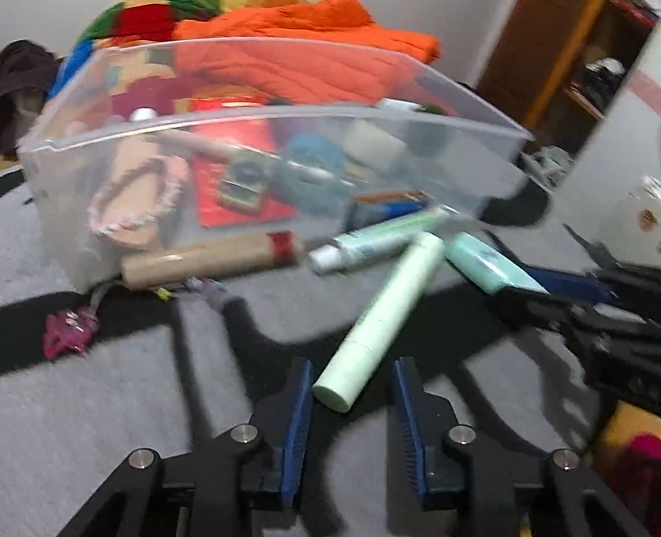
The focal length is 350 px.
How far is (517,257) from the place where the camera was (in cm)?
21.2

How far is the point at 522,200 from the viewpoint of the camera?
0.883 ft

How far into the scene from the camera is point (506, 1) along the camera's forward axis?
5.260 feet

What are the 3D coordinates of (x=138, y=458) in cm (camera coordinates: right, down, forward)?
(-4.6, 4.3, 6.3)

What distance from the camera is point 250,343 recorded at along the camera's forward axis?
5.30 inches

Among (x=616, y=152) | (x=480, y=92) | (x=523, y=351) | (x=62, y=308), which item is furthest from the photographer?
(x=480, y=92)

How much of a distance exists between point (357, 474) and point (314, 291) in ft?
0.271

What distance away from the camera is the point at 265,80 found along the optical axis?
24.6 cm

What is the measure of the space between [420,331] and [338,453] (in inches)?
2.69

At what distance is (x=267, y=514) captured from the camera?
9.0 cm

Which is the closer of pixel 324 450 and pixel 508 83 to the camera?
pixel 324 450

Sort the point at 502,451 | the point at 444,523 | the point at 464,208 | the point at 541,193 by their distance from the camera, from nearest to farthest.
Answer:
the point at 502,451
the point at 444,523
the point at 464,208
the point at 541,193

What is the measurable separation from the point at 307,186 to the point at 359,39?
21.44 inches

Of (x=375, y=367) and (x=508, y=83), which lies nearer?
(x=375, y=367)

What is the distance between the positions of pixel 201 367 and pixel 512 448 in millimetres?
131

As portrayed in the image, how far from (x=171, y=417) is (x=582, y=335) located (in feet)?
0.525

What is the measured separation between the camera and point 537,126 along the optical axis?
1247 millimetres

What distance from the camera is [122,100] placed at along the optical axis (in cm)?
20.7

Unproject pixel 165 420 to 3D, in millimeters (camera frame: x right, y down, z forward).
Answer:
(-60, 53, 106)

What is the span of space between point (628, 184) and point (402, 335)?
1.347 metres

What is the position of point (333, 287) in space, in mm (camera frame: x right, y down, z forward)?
(2, 9, 162)

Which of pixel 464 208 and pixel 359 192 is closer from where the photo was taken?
pixel 359 192

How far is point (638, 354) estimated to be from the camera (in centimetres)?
8.5
